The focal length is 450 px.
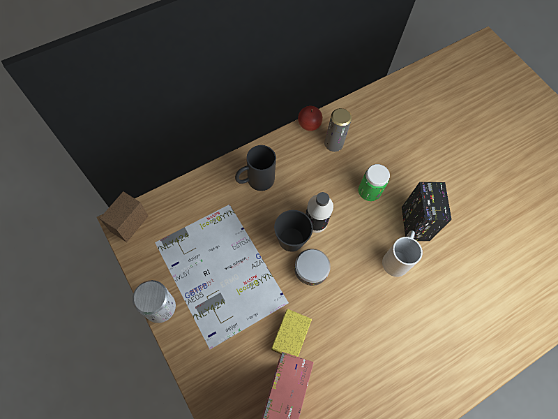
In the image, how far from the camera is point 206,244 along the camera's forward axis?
3.687 feet

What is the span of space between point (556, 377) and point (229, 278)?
1323 millimetres

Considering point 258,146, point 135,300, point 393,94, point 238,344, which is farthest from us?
point 393,94

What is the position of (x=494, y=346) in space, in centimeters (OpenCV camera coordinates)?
(50.3, 31.9, 105.3)

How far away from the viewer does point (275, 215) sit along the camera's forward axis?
1.16 metres

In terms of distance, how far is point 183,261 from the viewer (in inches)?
43.44

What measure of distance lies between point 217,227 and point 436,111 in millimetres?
722

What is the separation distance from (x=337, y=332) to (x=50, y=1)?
220.9 cm

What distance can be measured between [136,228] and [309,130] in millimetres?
528

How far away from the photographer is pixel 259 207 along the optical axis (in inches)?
46.06

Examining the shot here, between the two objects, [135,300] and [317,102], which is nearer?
[135,300]

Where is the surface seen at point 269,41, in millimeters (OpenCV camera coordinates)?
(-30, -541, 1451)

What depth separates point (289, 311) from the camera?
3.396 feet

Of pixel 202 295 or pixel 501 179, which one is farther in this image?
pixel 501 179

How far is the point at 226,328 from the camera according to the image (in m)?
1.04

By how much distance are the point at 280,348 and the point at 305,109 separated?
627 millimetres

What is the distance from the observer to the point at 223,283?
1.08 m

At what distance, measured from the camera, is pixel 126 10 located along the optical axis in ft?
7.40

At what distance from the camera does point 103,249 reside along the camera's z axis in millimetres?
1752

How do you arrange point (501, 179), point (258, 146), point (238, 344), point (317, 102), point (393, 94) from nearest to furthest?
point (238, 344) < point (258, 146) < point (501, 179) < point (393, 94) < point (317, 102)

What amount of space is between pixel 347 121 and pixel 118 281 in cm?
108.8

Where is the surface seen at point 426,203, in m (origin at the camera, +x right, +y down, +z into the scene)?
(0.338, -0.014, 1.032)
